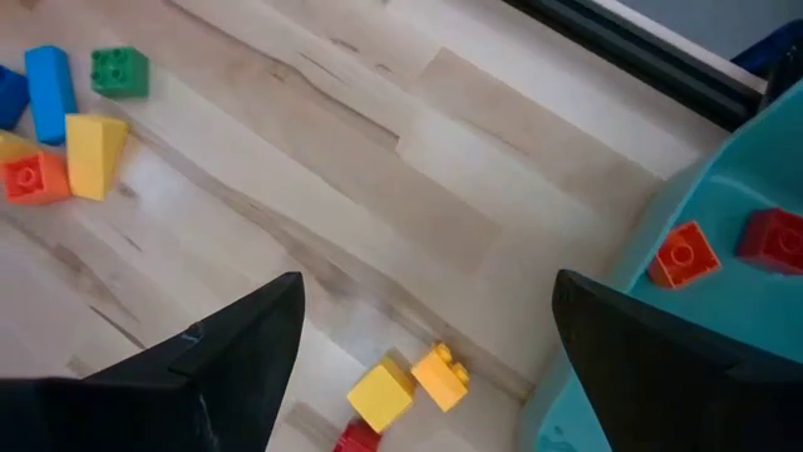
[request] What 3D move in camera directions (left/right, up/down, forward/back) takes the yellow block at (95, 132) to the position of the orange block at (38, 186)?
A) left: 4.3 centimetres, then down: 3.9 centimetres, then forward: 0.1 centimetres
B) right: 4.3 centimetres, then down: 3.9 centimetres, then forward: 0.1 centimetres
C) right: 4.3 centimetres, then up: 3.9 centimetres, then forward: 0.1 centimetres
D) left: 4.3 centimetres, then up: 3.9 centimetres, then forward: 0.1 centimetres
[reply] A
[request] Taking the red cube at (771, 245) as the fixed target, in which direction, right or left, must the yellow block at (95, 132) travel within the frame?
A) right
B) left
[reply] A
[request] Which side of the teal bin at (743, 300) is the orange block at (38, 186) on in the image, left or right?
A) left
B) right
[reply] A
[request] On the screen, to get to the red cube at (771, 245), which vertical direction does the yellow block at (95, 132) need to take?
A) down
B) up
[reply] A
